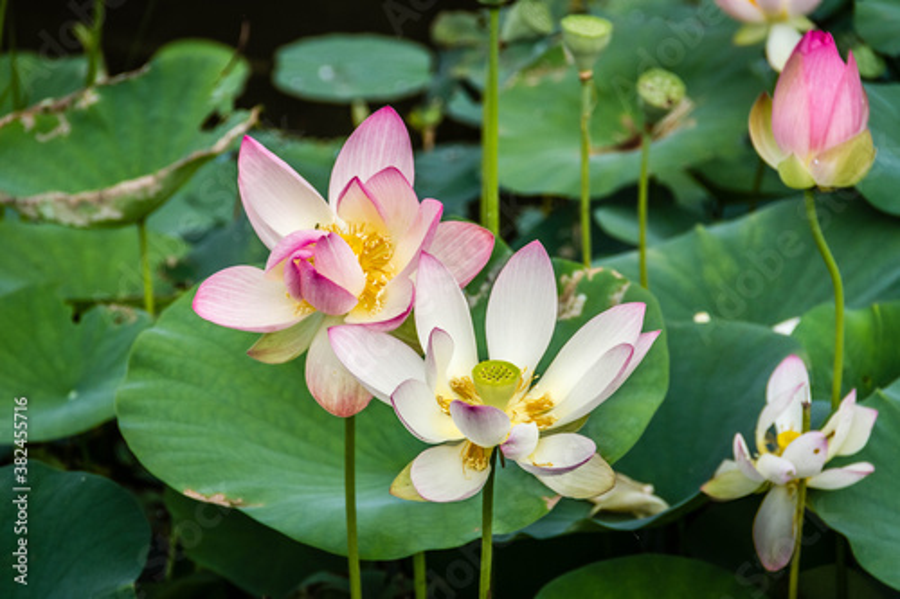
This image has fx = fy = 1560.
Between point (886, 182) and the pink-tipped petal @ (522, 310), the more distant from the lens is point (886, 182).
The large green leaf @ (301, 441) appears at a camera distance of 1.31 metres.
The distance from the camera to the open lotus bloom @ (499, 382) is 1.03 metres.
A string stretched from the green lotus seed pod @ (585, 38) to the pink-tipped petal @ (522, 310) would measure 0.36 metres.
